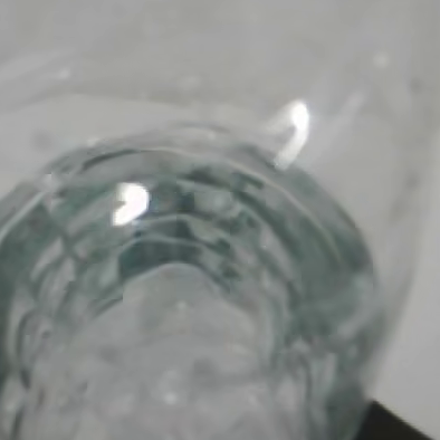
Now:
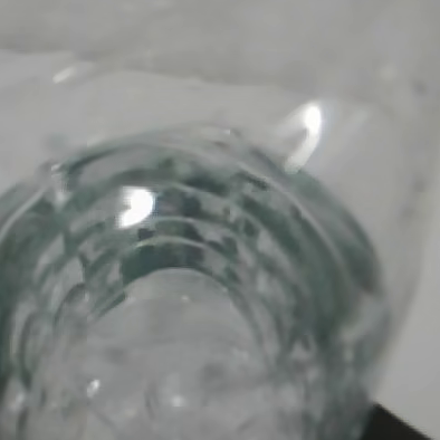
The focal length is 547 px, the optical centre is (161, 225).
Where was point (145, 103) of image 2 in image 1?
[102, 131]
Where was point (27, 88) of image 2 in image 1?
out of view
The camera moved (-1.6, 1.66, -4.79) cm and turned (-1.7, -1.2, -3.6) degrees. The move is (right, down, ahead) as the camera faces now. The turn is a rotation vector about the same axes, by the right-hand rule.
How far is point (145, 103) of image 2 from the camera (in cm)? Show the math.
Match in image 1: (102, 131)
Lens distortion: small
Corrected for the turn = (102, 131) rotated by (1.7, 1.2, 3.6) degrees = (120, 111)
Disparity in x = 120 - 145 = -25 px
Pixels from centre = 120 - 161 = -41 px
Depth = (focal length * move right - pixels from centre * move ahead) / disparity = (547 * (-1.6) - (-41) * (-4.79)) / (-25) = (-875.2 - 196.39) / (-25) = -1071.59 / (-25) = 42.9 cm
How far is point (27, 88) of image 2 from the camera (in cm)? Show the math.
Match in image 1: out of view, so can't triangulate
Depth ≈ 43.0 cm
